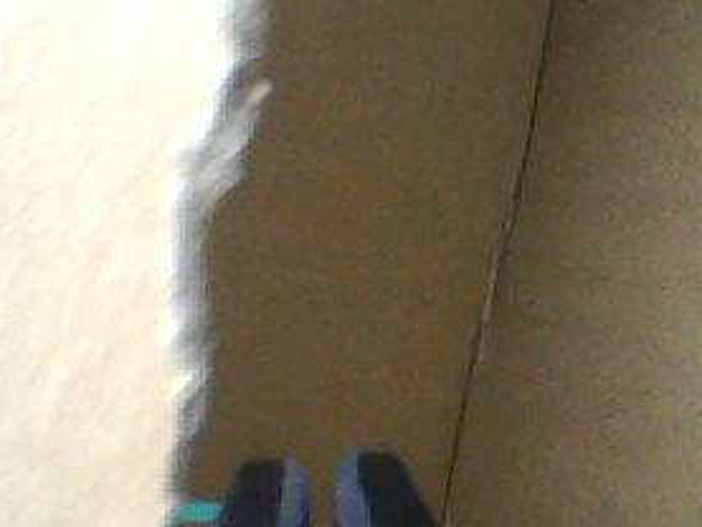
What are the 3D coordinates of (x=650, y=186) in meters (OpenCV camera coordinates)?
(0.073, -0.019, 0.309)

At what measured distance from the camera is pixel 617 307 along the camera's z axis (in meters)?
0.308

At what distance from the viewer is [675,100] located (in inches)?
12.20

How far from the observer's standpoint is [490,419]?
0.319m

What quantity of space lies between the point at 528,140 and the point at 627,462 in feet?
0.281

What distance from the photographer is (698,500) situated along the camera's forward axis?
291 millimetres

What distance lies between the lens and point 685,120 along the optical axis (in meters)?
0.308

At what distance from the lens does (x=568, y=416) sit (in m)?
0.310

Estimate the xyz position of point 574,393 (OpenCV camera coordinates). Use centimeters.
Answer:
(5.4, 3.2, 31.0)

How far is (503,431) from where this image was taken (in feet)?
1.042

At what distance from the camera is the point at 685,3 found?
31.2 centimetres

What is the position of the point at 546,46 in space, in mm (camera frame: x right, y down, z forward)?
(51, -57, 329)

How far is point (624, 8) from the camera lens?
32.1 cm
